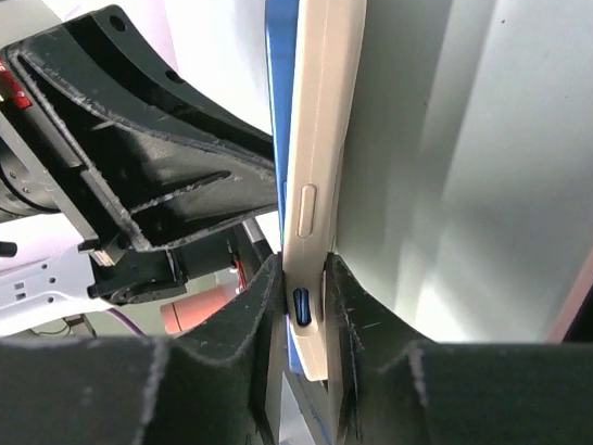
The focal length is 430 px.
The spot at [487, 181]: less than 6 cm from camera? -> nope
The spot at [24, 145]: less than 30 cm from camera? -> yep
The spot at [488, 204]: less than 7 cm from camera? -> nope
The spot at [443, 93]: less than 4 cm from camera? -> nope
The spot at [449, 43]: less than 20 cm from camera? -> yep
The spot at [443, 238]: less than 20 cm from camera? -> yep
